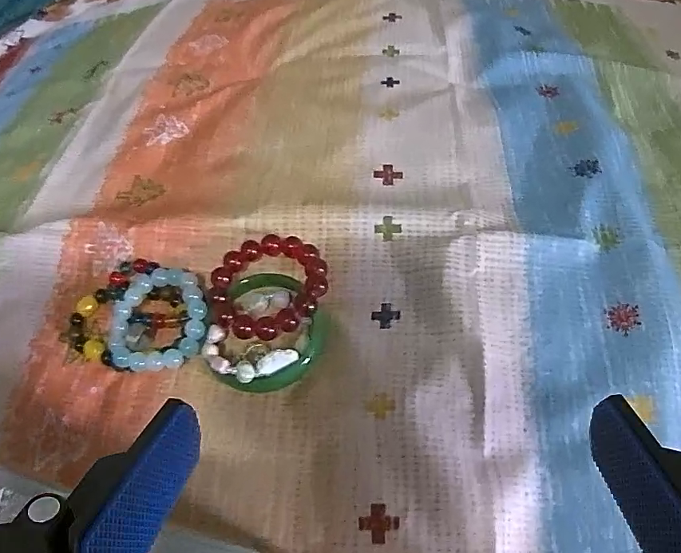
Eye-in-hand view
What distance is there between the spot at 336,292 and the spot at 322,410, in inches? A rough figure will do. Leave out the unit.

3

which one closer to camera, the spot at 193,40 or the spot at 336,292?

spot at 336,292

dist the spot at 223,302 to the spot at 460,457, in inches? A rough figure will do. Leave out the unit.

6

